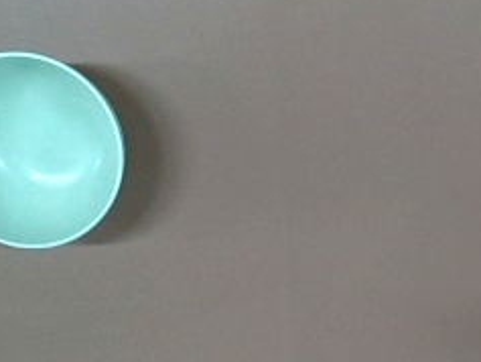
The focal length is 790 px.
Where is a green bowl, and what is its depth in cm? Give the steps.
Pixel: (21, 133)
Endpoints: (24, 53), (24, 247)
Size in pixels = 247 - 53 = 194 px
Real size ≈ 13.3 cm
Depth = focal length × real size / size in pixels = 790 × 13.3 / 194 = 54.2 cm
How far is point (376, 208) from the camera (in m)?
0.594
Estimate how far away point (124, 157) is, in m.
0.537
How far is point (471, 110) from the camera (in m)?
0.577
